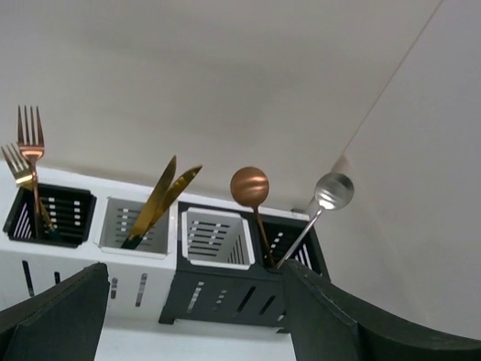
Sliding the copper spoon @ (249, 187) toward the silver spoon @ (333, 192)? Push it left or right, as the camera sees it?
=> right
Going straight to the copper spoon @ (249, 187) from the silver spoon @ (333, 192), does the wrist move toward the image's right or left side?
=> left
